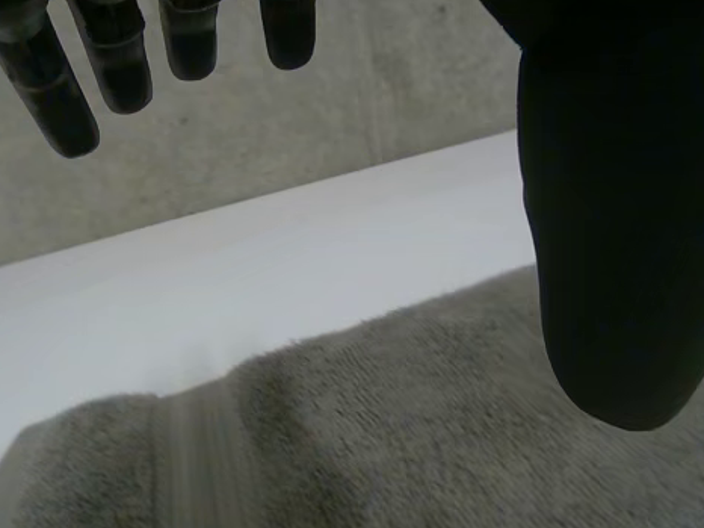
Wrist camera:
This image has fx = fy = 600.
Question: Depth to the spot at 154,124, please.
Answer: 24.7 in.

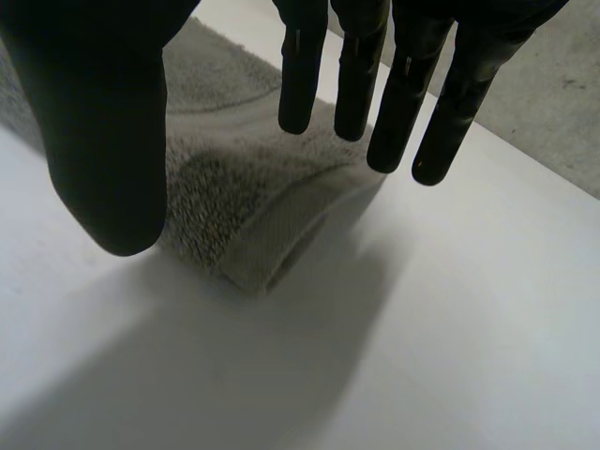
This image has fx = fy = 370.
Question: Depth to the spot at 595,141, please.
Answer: 20.9 in.

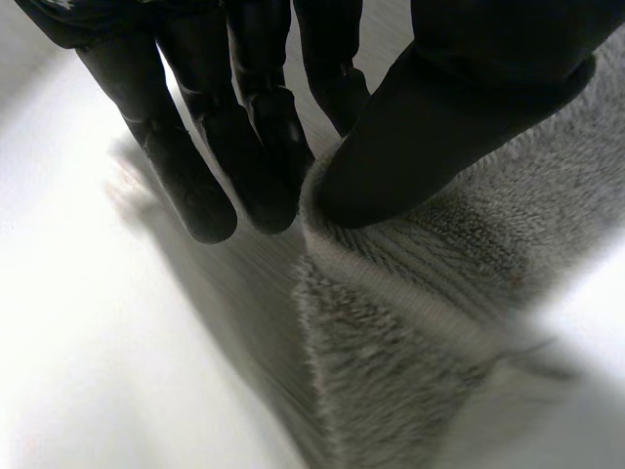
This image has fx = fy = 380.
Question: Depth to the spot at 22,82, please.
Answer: 21.8 in.

